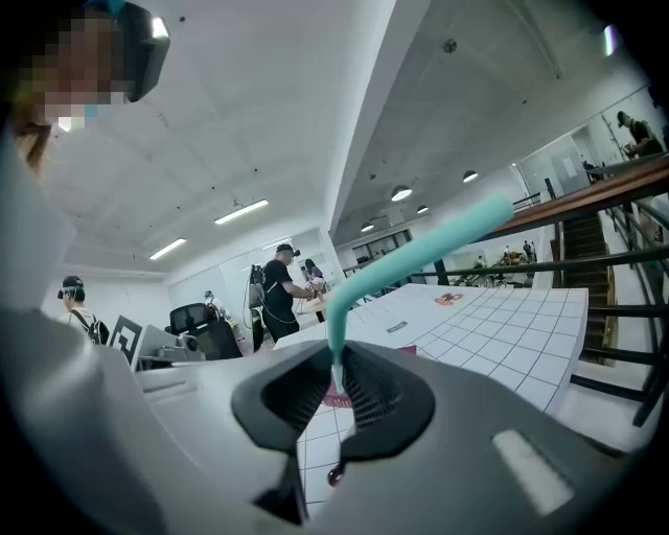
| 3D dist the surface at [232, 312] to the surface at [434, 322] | 480cm |
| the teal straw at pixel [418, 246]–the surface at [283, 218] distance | 445cm |
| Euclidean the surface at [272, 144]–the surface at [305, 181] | 146cm |
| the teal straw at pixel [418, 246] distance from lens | 6cm |
